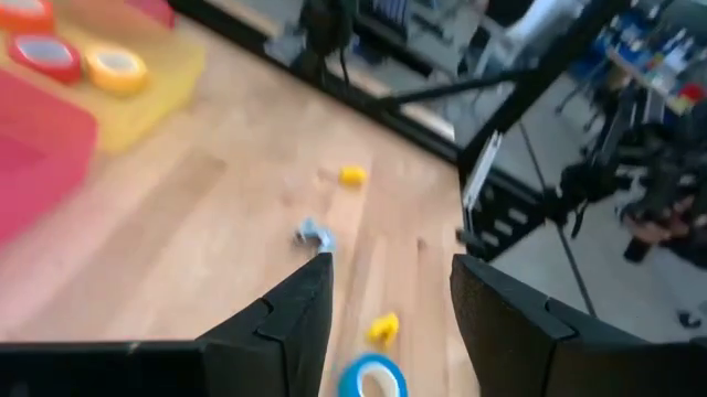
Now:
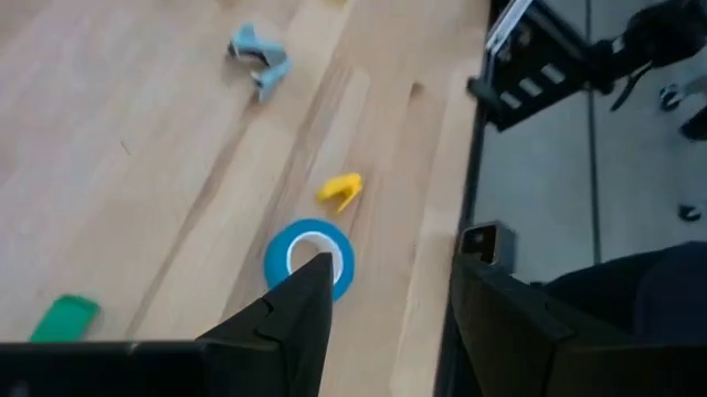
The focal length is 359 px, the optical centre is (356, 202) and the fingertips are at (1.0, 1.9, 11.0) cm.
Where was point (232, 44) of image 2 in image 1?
[300, 233]
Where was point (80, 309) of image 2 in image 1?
out of view
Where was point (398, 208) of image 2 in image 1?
[428, 341]
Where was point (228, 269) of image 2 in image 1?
out of view
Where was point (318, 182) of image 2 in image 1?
[366, 325]
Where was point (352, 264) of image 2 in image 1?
[405, 388]
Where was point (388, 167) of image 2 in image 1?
[413, 310]
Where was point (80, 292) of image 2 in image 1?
out of view
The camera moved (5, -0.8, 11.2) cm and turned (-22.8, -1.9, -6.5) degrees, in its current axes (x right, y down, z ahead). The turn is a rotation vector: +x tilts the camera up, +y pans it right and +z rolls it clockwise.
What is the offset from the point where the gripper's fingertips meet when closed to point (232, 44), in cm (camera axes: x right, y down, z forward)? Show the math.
In image 1: (300, 233)
Lens distortion: small
Without the rotation = (300, 233) rotated by (22.8, 1.9, 6.5) degrees = (315, 80)
Parallax in x = 315 - 232 = 83 px
Pixels from centre = 315 - 356 = -41 px
Depth = (focal length * move right - pixels from centre * move ahead) / parallax = (359 * 5 - (-41) * 11.2) / 83 = (1795 - (-459.2)) / 83 = 2254.2 / 83 = 27.2 cm
Right of the camera: about -9.5 cm
Down from the camera: about -12.1 cm
Offset = (right, down, depth) - fingertips = (-9.5, -12.1, 27.2) - (1.0, 1.9, 11.0) = (-10.5, -14.0, 16.2) cm
Between the fingers? no
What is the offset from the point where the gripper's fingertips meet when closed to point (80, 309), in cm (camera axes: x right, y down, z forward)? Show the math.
In image 1: out of view, so can't triangulate
Estimated depth: about 19.4 cm
Right of the camera: about -15.1 cm
Down from the camera: about 5.8 cm
Offset = (right, down, depth) - fingertips = (-15.1, 5.8, 19.4) - (1.0, 1.9, 11.0) = (-16.1, 3.9, 8.4) cm
Between the fingers? no
